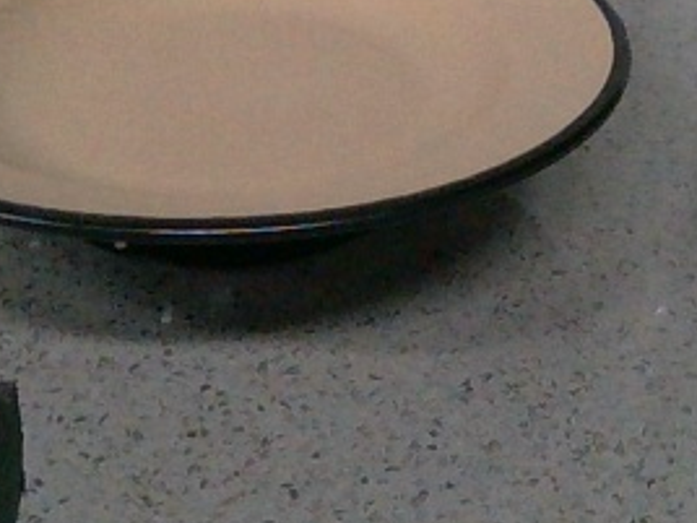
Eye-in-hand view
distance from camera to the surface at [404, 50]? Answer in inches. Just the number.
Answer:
12.7
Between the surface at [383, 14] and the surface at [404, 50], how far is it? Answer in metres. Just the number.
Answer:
0.021
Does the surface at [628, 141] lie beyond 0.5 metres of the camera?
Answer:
No.
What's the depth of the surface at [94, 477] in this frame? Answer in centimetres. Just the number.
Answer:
20.6
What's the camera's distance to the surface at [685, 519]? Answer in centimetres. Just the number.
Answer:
20.1
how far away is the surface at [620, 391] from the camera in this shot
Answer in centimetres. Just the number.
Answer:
23.0
